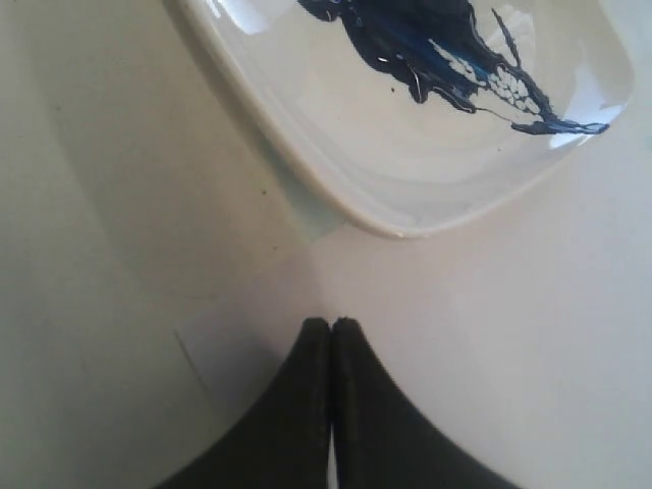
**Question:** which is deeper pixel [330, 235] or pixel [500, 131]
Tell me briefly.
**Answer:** Between pixel [330, 235] and pixel [500, 131], the more distant from the lens is pixel [500, 131].

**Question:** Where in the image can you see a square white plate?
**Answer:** [408, 173]

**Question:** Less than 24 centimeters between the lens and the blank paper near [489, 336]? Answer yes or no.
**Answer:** Yes.

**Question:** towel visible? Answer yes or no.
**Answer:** No.

